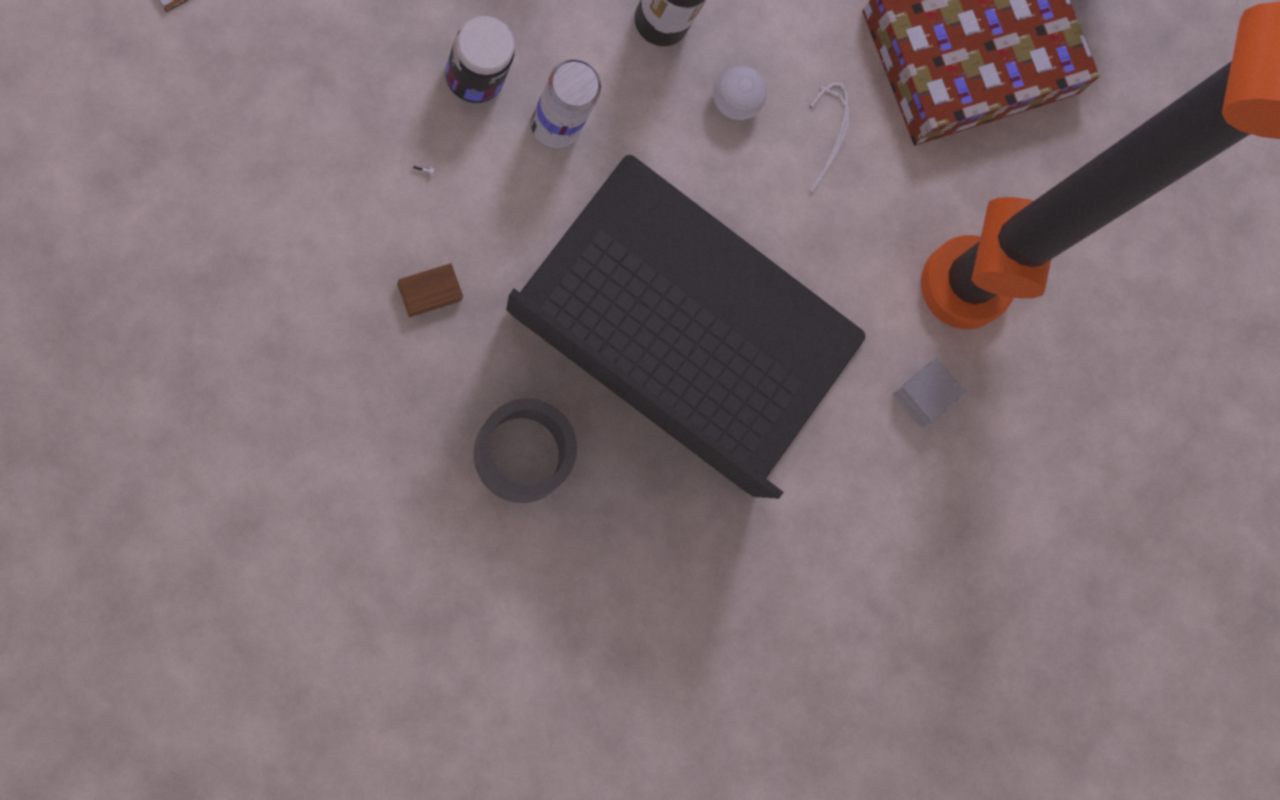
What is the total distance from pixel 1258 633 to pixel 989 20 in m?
0.71

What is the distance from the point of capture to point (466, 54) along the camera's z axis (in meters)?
2.19

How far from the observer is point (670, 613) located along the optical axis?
2.22 meters

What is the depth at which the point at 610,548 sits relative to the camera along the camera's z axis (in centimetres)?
222.3

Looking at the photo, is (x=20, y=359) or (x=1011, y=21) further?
(x=1011, y=21)

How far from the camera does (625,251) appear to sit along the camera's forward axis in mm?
2272

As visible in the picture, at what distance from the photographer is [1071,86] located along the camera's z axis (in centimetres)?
235.7

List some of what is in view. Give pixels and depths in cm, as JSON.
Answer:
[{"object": "laptop", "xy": [688, 324], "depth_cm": 227.1}]

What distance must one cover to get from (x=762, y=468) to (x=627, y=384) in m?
0.26

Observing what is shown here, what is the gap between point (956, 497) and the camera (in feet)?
7.56

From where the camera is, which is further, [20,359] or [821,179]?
[821,179]

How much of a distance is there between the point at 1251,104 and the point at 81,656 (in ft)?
3.91

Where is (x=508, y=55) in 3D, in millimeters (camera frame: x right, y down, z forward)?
(-131, -344, 2193)

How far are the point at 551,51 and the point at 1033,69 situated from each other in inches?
20.27

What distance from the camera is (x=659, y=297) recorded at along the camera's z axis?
226.9 cm

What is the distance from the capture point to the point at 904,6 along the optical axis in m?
2.33

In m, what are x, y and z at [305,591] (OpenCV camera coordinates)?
(-0.329, 0.188, 2.158)
